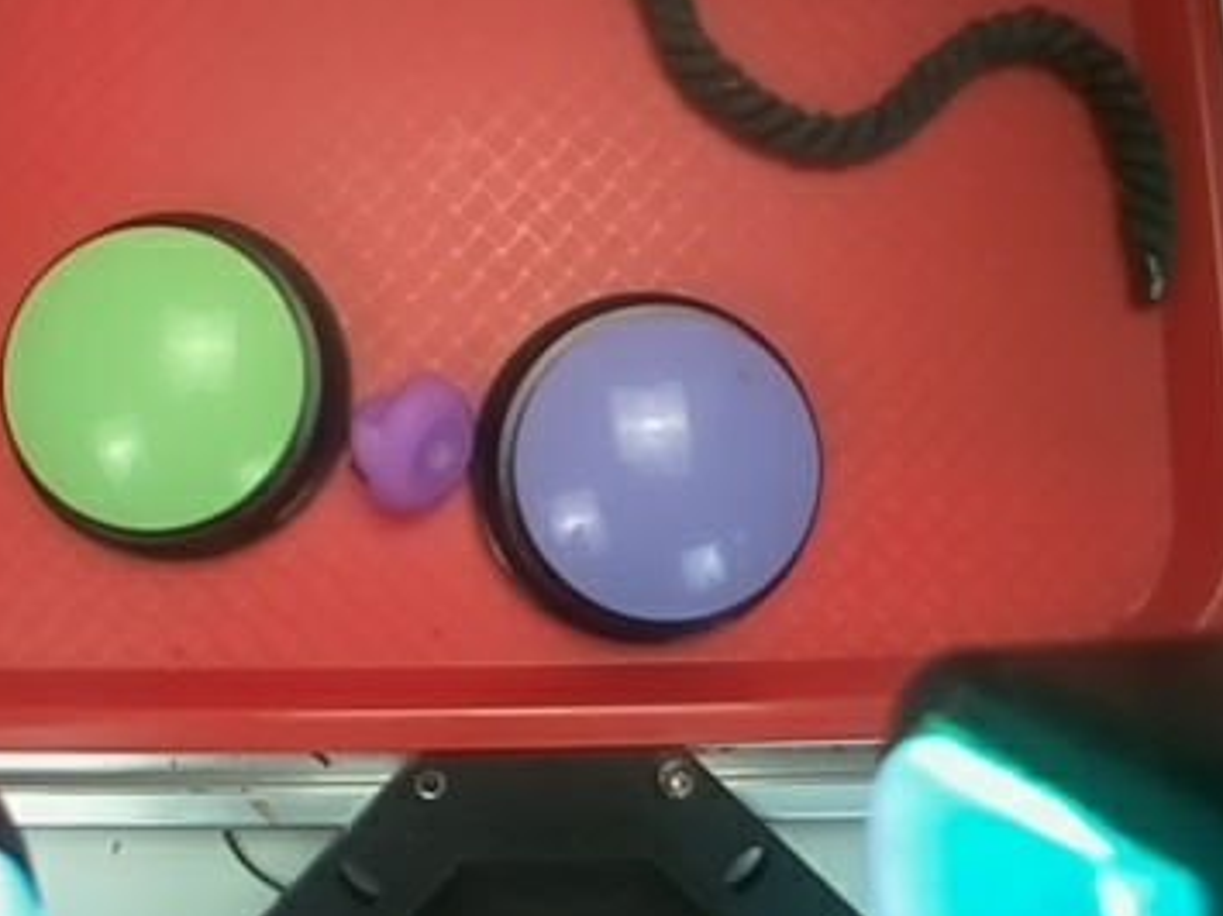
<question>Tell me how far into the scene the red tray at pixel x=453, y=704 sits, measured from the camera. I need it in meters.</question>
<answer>Around 0.306 meters.</answer>
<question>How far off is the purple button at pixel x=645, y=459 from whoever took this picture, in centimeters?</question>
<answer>It's roughly 28.4 centimeters from the lens.</answer>
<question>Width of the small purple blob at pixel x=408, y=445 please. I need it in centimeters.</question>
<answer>Somewhere near 3.4 centimeters.</answer>
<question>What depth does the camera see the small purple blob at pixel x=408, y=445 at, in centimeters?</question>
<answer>The depth is 30.7 centimeters.</answer>
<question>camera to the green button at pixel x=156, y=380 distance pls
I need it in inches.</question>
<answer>Maybe 11.5 inches.</answer>
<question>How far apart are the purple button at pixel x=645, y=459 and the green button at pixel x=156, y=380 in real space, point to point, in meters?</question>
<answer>They're about 0.126 meters apart.</answer>
